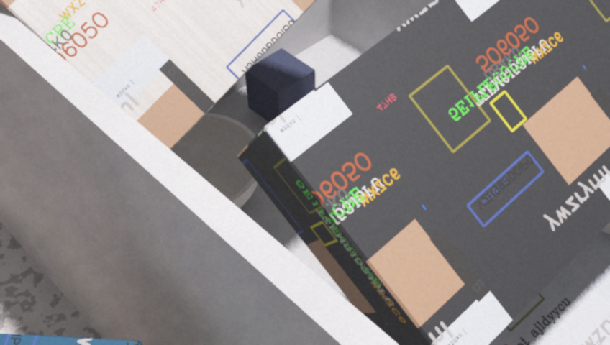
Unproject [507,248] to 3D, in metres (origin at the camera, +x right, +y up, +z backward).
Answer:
(0.066, -0.025, -0.264)

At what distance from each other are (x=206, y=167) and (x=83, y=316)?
12.9 cm

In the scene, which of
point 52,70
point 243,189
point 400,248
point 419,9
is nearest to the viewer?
point 400,248

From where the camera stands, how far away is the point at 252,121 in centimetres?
58.5

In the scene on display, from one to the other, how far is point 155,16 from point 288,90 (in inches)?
9.65

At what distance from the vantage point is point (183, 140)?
0.55 meters

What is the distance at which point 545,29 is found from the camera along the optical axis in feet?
0.94

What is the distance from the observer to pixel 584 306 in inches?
13.53

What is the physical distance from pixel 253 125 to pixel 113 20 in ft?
0.89

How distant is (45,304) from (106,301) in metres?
0.10

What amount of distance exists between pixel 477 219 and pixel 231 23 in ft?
0.42

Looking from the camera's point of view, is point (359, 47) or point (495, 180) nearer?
point (495, 180)

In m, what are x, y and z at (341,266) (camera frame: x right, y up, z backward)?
(0.012, -0.031, -0.269)

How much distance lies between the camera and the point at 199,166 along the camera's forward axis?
549 millimetres

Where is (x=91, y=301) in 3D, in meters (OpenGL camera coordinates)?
(-0.113, -0.069, -0.434)

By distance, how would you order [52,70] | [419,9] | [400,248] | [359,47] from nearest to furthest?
[400,248]
[52,70]
[419,9]
[359,47]

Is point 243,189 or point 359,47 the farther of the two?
point 359,47

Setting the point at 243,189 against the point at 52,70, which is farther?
the point at 243,189

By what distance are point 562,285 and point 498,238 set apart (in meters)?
0.10

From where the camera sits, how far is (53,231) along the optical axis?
1.353 feet

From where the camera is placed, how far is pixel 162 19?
320 millimetres

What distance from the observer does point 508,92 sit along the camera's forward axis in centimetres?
27.7

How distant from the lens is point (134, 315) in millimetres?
372
